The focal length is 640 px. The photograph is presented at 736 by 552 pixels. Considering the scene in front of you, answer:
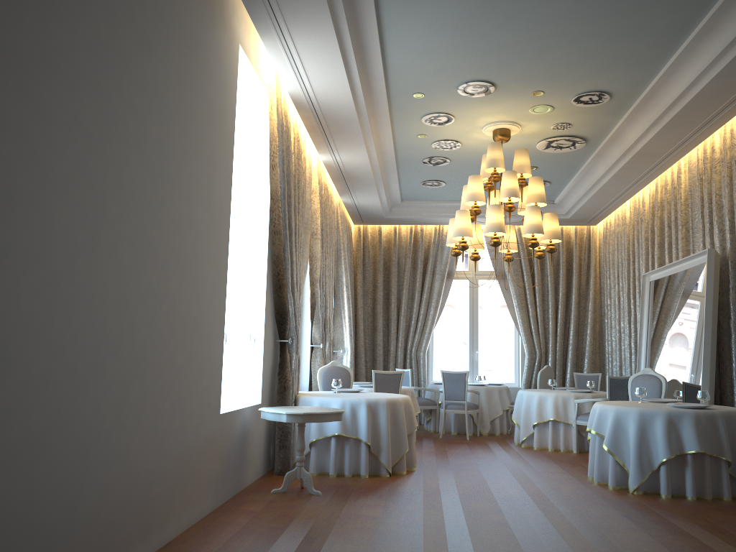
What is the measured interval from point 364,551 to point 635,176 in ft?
24.5

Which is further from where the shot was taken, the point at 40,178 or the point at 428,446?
the point at 428,446

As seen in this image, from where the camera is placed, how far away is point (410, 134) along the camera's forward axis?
8706mm

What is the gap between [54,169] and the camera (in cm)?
291

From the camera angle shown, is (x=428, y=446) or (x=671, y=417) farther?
(x=428, y=446)

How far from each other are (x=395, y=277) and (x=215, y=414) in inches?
323

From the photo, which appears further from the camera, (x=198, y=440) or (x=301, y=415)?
(x=301, y=415)

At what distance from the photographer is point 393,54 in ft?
21.2

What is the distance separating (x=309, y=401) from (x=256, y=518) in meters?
2.16

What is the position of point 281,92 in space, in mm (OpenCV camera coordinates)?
(-951, -2017, 7001)

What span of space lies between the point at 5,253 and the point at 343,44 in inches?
160

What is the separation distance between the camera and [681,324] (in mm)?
8189

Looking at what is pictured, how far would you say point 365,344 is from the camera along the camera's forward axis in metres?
13.2

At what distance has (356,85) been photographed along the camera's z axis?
673 centimetres

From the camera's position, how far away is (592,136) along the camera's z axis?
8630mm

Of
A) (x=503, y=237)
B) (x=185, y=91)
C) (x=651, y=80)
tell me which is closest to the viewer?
(x=185, y=91)

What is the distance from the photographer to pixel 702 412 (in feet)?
20.3

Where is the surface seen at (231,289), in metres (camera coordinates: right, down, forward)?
(-1.48, 0.14, 6.88)

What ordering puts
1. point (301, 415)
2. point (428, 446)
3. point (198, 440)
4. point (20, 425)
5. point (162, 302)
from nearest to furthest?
1. point (20, 425)
2. point (162, 302)
3. point (198, 440)
4. point (301, 415)
5. point (428, 446)

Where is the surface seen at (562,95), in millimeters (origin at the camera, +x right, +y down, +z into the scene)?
(2246, -2080, 7362)

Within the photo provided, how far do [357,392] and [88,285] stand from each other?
5.14m

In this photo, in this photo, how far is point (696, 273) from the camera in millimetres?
7898

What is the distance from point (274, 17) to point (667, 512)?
5378mm
